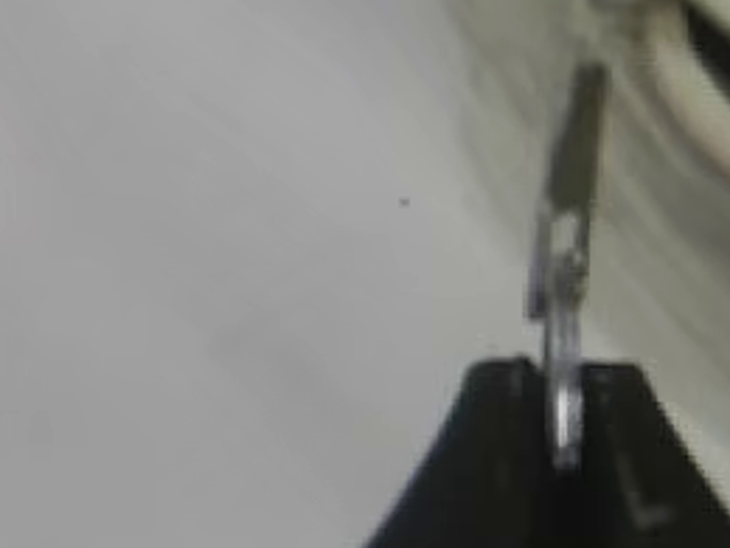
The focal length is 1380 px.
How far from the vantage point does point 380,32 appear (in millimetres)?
299

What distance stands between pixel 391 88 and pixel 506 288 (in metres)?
0.051

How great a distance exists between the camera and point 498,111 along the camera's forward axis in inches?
11.37

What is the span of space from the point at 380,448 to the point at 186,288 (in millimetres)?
52

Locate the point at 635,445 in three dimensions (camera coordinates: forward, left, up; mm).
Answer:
(101, -20, -12)

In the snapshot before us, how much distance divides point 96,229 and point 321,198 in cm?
4.6

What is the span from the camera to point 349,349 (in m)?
0.280

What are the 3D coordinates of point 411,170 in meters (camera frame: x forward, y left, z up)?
(0.288, -0.009, 0.021)

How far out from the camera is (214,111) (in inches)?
11.76

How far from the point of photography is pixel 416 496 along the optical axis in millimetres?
97

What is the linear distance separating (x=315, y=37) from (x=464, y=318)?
0.071 metres

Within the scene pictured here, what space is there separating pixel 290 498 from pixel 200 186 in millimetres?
67

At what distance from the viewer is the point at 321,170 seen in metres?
0.291

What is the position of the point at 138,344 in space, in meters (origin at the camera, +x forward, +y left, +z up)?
(0.286, 0.044, -0.013)

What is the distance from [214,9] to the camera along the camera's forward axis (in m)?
0.306

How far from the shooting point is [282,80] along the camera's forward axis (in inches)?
11.75

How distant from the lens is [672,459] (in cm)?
10.0
